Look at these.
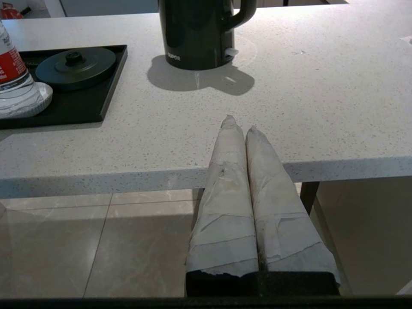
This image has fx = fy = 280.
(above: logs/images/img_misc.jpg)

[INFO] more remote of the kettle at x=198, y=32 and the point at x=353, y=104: the kettle at x=198, y=32
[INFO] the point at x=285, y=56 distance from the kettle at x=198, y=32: 0.173 meters
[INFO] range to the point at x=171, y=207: 1.366 meters
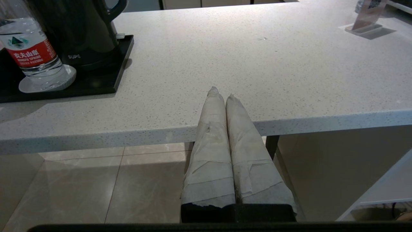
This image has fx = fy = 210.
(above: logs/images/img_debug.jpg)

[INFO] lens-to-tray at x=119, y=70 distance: 0.423 meters
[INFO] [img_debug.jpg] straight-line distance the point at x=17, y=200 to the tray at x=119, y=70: 1.239 meters
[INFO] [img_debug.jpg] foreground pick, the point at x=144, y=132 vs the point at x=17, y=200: the point at x=144, y=132
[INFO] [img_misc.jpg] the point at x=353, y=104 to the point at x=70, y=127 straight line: 0.409 meters
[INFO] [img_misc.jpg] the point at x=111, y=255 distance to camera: 1.205 meters
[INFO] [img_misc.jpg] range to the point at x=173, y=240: 1.235 meters
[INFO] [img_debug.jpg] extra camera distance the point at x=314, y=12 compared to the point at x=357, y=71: 0.238 meters
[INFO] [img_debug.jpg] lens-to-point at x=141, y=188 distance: 1.201 meters
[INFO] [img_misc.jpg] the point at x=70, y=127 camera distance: 0.402 meters
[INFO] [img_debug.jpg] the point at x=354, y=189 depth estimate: 0.617 meters
